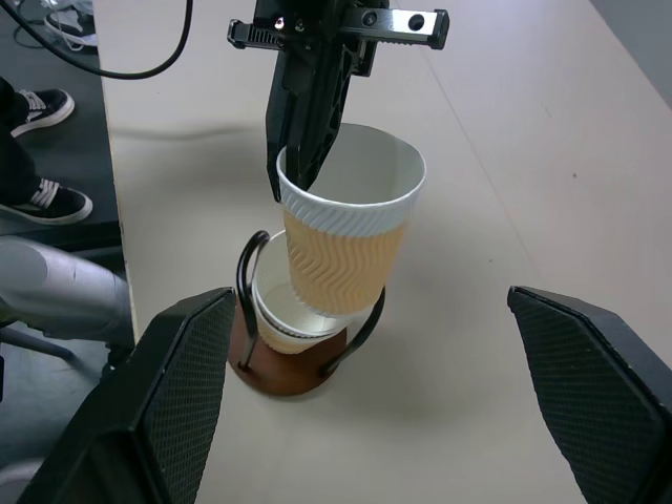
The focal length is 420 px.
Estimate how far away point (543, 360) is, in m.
0.089
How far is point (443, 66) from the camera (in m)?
0.558
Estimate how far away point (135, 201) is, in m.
0.374
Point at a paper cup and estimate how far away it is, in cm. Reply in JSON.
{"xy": [347, 223], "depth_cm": 18.0}
